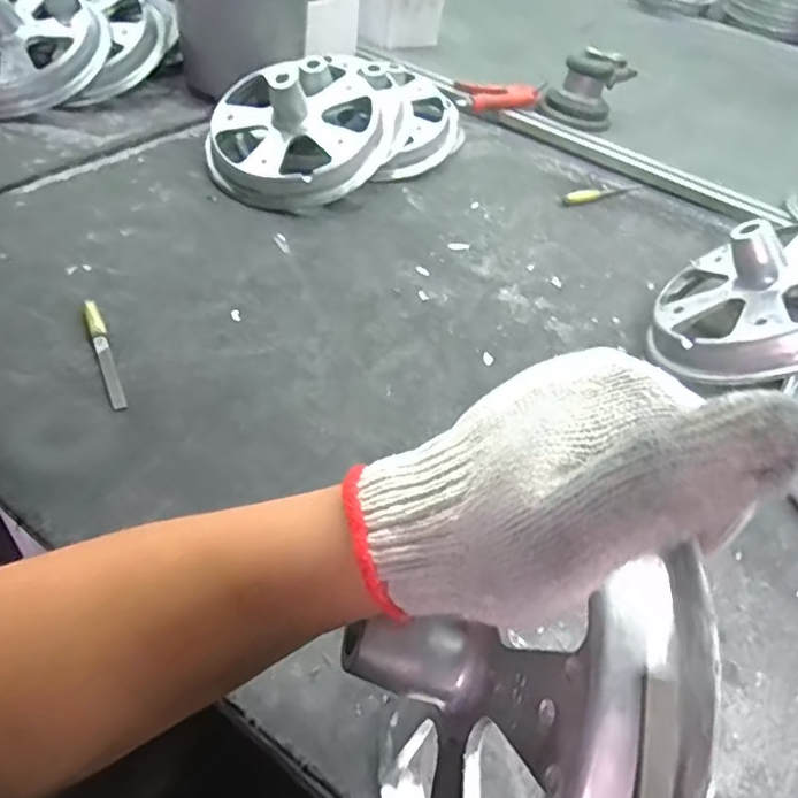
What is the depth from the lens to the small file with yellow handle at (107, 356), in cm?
52.0
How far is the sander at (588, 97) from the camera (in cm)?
97.9
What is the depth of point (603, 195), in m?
0.82
